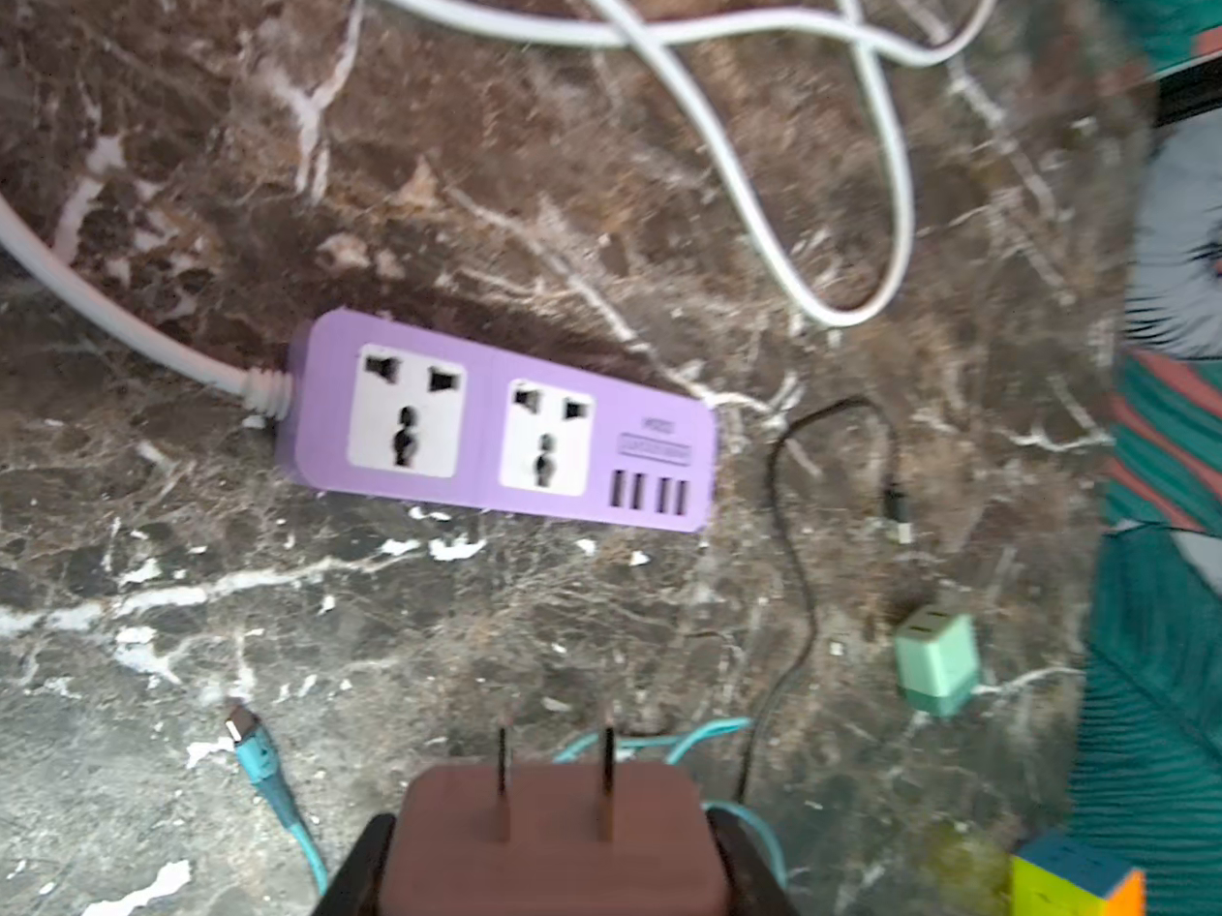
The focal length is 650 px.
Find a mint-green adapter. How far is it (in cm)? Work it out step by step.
Pixel: (938, 661)
Edge pixels: (894, 665), (979, 656)
Size in the image = √((979 - 894)² + (665 - 656)²) = 85 px
Real size ≈ 4.9 cm
Distance = focal length · real size / size in the image = 650 · 4.9 / 85 = 37.5 cm
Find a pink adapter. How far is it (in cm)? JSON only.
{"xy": [547, 876], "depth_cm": 7.5}
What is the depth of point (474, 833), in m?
0.080
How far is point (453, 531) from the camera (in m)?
0.238
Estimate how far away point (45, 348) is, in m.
0.176
